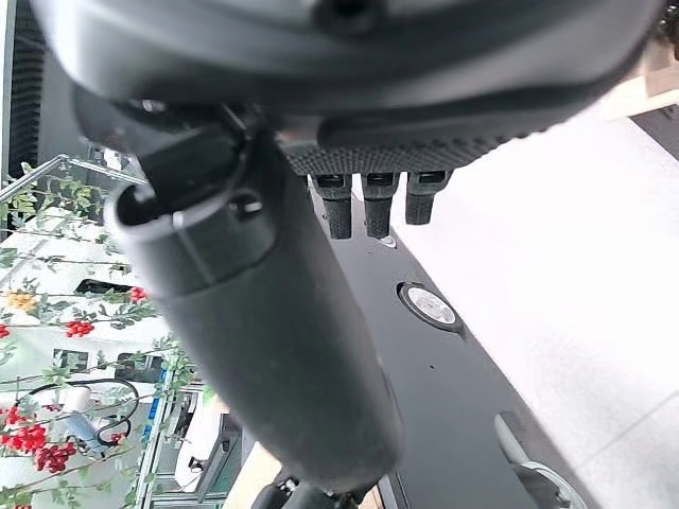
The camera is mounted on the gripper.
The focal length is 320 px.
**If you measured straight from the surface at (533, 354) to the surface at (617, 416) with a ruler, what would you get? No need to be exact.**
Approximately 169 mm.

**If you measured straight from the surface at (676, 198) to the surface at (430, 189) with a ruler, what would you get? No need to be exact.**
Approximately 652 mm.

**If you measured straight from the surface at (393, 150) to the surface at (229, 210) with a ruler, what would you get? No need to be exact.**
Approximately 37 mm.

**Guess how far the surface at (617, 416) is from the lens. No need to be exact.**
The surface at (617, 416) sits about 518 mm away.

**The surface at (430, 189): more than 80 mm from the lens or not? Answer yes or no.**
Yes

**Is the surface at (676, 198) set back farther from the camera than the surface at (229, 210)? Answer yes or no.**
Yes

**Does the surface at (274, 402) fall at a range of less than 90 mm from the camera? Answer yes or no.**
Yes

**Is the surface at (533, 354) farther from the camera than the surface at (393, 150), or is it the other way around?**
I'd go with the surface at (533, 354).

